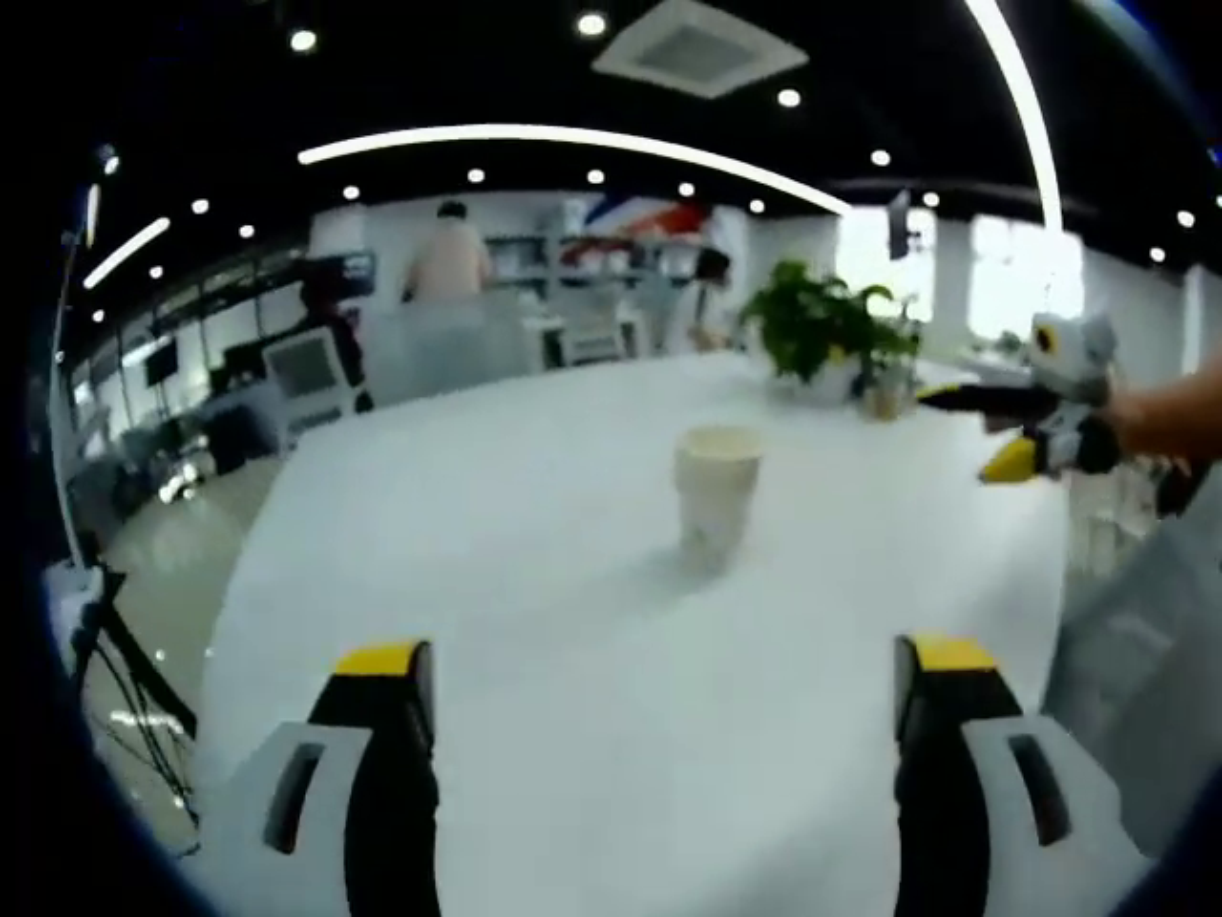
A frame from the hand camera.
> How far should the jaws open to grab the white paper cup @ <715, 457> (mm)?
roughly 55 mm
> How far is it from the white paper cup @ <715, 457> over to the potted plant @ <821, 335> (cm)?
56.0 cm or so.
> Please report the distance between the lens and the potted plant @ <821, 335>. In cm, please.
Its depth is about 70.8 cm.
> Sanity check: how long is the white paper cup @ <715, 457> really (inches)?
4.7 in.
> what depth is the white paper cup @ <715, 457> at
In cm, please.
29.5 cm.
